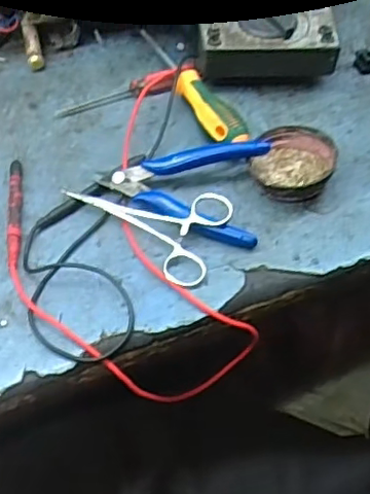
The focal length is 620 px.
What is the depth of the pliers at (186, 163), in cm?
45.3
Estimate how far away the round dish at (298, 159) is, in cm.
45.7
